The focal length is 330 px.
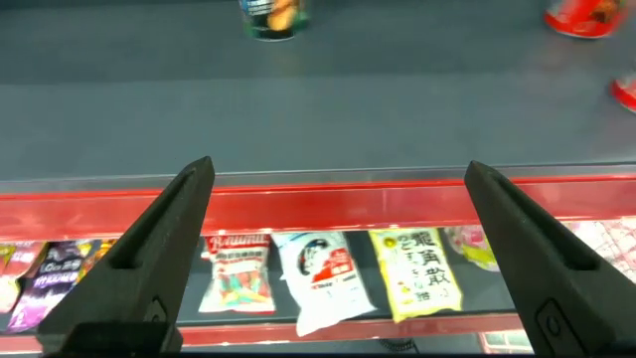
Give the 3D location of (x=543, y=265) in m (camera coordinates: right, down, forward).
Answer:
(0.059, 0.021, 0.085)

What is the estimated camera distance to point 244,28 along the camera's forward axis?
35.3 centimetres

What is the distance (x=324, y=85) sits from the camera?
288 millimetres

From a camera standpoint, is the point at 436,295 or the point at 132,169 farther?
the point at 436,295

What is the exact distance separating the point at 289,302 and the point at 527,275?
49.4cm

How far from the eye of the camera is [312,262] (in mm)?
542

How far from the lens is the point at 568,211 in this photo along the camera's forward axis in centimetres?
23.1

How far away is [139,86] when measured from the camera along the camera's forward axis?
0.295 meters

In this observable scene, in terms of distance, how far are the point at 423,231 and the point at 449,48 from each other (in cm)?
36.7

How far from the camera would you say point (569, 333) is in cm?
7.5

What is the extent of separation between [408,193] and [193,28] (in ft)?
0.971

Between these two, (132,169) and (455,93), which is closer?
(132,169)

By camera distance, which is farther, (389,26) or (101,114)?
(389,26)

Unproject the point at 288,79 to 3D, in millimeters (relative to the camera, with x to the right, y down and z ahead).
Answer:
(-24, -94, 295)

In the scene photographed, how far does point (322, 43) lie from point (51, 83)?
257mm

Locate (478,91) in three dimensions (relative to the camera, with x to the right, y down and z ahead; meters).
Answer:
(0.138, -0.078, 0.277)

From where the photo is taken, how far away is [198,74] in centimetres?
30.4

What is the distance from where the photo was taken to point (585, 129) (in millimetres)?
246

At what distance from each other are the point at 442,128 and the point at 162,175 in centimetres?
20.6

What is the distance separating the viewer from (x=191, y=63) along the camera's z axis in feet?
1.034

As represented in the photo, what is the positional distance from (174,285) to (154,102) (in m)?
0.232

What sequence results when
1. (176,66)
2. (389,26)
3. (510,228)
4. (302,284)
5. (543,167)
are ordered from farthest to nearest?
(302,284), (389,26), (176,66), (543,167), (510,228)

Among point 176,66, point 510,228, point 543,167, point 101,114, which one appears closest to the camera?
point 510,228
